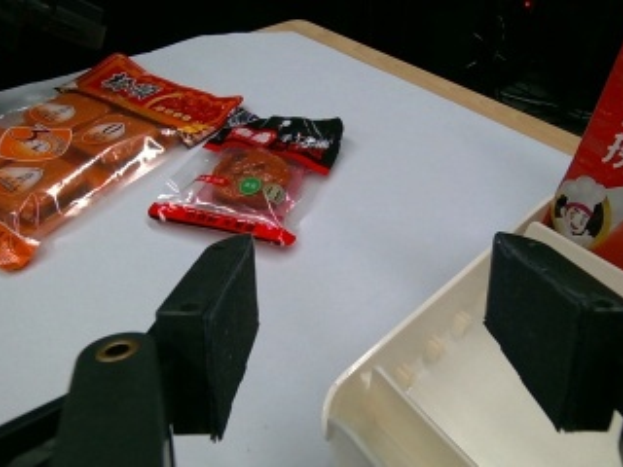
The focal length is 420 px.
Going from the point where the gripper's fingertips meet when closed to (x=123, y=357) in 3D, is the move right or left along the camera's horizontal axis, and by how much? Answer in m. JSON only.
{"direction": "left", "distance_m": 0.044}

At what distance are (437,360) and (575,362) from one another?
17.4 centimetres

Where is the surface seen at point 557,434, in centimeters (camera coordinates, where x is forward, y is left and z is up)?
(20.4, -12.4, -10.1)

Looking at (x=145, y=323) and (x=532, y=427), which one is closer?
(x=532, y=427)

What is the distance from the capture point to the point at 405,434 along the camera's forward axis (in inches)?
6.47

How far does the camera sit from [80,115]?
407 millimetres

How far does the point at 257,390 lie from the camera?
0.231 meters

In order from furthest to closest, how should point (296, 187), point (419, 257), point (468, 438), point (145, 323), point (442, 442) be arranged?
1. point (296, 187)
2. point (419, 257)
3. point (145, 323)
4. point (468, 438)
5. point (442, 442)

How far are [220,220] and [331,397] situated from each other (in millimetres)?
174

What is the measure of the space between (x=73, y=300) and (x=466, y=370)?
0.801 ft

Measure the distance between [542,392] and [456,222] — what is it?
0.830 ft

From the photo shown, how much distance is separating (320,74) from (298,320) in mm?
339

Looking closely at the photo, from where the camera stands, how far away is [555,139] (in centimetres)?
41.1

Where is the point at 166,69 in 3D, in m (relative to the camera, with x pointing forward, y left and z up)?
(0.512, 0.171, 0.196)

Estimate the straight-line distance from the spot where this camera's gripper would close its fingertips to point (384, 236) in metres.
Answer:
0.203

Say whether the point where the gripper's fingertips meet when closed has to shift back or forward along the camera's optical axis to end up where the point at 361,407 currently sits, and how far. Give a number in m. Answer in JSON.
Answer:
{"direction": "forward", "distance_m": 0.073}

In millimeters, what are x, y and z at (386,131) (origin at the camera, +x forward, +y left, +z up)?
(411, -74, 100)

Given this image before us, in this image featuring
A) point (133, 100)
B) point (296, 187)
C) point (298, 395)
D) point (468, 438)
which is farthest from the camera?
point (133, 100)

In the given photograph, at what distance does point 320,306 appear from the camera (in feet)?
0.878

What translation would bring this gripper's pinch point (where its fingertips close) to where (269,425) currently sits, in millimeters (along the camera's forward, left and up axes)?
(106, 37, -92)

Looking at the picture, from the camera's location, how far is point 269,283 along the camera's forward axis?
0.926 feet

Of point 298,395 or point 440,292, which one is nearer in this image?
point 440,292

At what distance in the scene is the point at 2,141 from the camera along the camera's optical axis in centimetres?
36.5

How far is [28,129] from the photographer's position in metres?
0.381

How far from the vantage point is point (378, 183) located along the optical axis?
1.159 ft

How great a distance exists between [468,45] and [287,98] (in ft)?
4.415

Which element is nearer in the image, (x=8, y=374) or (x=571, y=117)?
(x=8, y=374)
